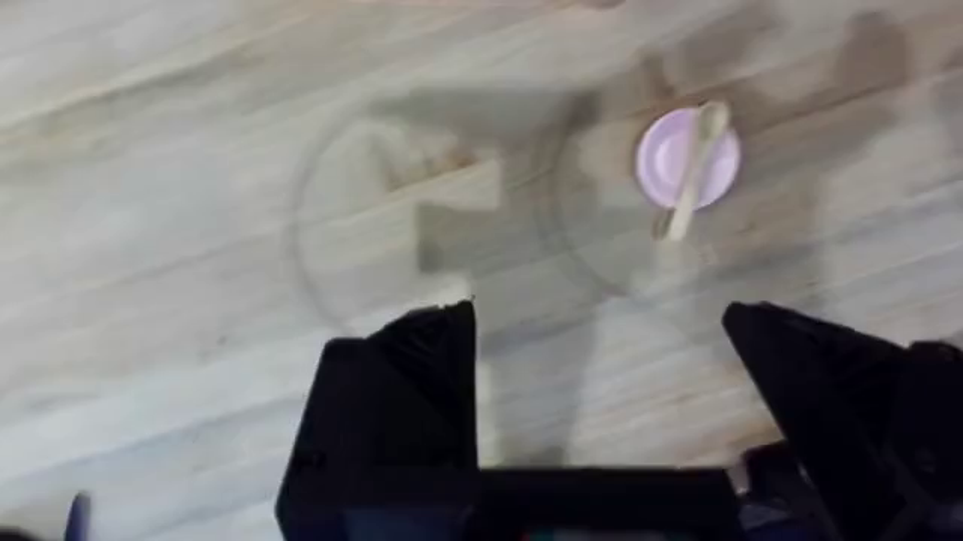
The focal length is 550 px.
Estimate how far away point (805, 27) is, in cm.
42.5
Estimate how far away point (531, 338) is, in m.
0.467
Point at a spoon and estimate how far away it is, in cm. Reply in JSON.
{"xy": [670, 227], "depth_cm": 44.2}
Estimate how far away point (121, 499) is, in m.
0.486
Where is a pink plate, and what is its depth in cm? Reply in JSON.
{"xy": [664, 148], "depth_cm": 43.5}
